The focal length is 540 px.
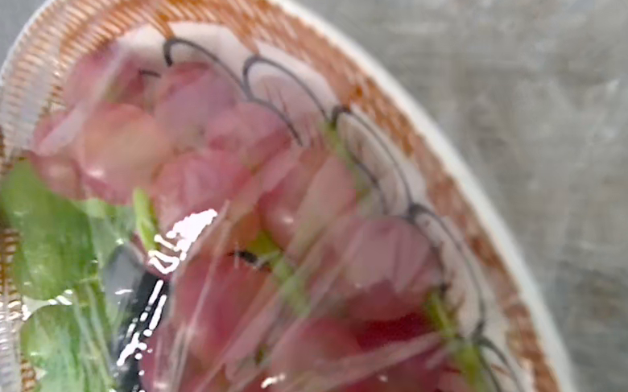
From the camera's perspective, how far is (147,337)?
0.356ft

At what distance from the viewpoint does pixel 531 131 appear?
106 mm

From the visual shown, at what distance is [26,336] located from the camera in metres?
0.16

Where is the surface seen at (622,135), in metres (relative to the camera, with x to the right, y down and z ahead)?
(0.056, -0.010, 0.095)

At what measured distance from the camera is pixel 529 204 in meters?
0.11

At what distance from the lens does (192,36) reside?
11.8cm

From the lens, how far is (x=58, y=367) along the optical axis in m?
0.14

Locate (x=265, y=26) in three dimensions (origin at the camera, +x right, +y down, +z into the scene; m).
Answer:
(-0.008, -0.027, 0.101)

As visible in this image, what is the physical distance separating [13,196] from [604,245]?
0.15 m

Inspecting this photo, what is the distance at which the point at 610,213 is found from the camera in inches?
3.85

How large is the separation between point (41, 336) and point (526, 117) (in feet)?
0.44

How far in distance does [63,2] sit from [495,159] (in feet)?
0.34

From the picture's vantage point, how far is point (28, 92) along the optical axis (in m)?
0.16

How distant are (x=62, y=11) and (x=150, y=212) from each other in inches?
2.22

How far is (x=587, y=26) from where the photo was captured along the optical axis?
9.8 centimetres

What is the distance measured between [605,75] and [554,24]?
0.043 ft

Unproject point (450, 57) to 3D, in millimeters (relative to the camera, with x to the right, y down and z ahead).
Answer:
(29, -27, 116)
